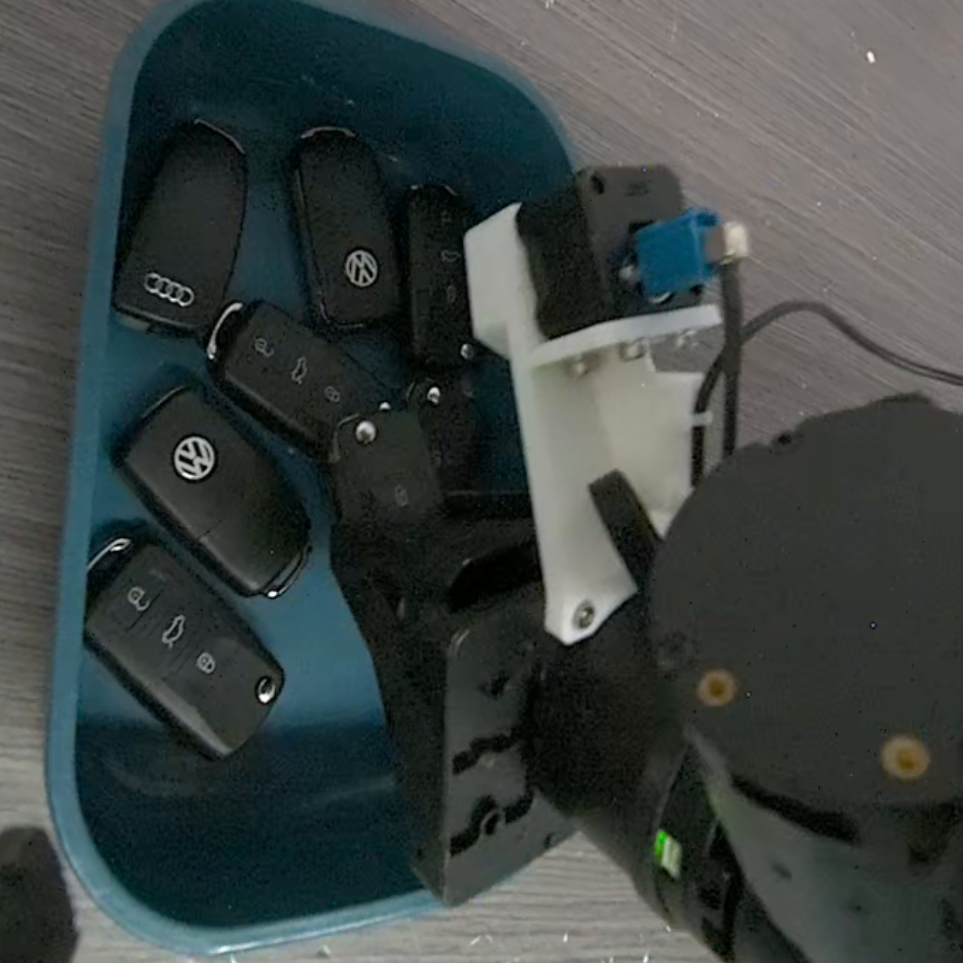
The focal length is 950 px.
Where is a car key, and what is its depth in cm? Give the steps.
Position in the image: (196, 462)
Opposite edges: (143, 419), (298, 568)
Size in pixels = √((298 - 143)² + (568 - 419)²) = 215 px
True size ≈ 6.6 cm
Depth = focal length · true size / size in pixels = 950 · 6.6 / 215 = 29.2 cm
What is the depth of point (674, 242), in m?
0.19
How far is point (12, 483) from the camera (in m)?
0.28
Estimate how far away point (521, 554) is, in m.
0.22
